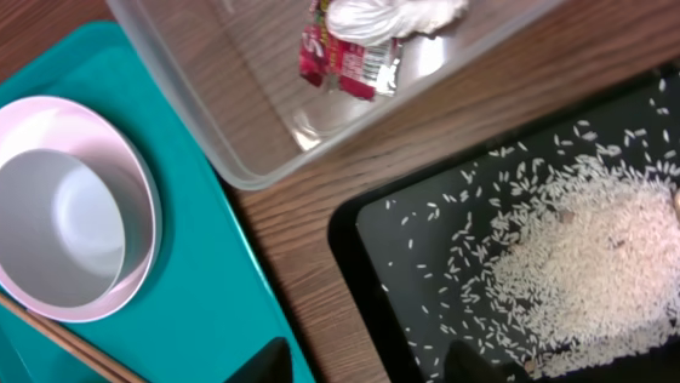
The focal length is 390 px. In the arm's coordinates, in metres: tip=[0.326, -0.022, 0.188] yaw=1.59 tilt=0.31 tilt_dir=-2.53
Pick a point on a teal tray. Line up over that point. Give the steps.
Teal tray: at (201, 319)
Spot straight below the gripper: (415, 219)
Gap right in the picture ≈ -0.179 m
Gap up in the picture ≈ -0.095 m
Picture right, in the arm's axes = (cos(yaw), sin(yaw)) = (cos(1.59), sin(1.59)) = (-0.019, 1.000)
Picture up, in the arm's axes = (-sin(yaw), cos(yaw)) = (-1.000, -0.019)
Move = gap right × picture right + gap up × picture up = -0.179 × (-0.019, 1.000) + (-0.095) × (-1.000, -0.019) = (0.098, -0.177) m
Goal = tip + move = (0.326, -0.022) + (0.098, -0.177) = (0.424, -0.199) m
Length of the move = √(0.098² + (-0.177)²) = 0.202 m
Lined up to begin with (within 0.02 m)? 0.202 ≥ 0.02, so no
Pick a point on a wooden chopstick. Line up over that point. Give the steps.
Wooden chopstick: at (96, 359)
Spot straight below the gripper: (415, 219)
Gap right in the picture ≈ -0.287 m
Gap up in the picture ≈ -0.142 m
Picture right, in the arm's axes = (cos(yaw), sin(yaw)) = (cos(1.59), sin(1.59)) = (-0.019, 1.000)
Picture up, in the arm's axes = (-sin(yaw), cos(yaw)) = (-1.000, -0.019)
Move = gap right × picture right + gap up × picture up = -0.287 × (-0.019, 1.000) + (-0.142) × (-1.000, -0.019) = (0.147, -0.284) m
Goal = tip + move = (0.326, -0.022) + (0.147, -0.284) = (0.473, -0.306) m
Length of the move = √(0.147² + (-0.284)²) = 0.320 m
Lined up to begin with (within 0.02 m)? 0.320 ≥ 0.02, so no
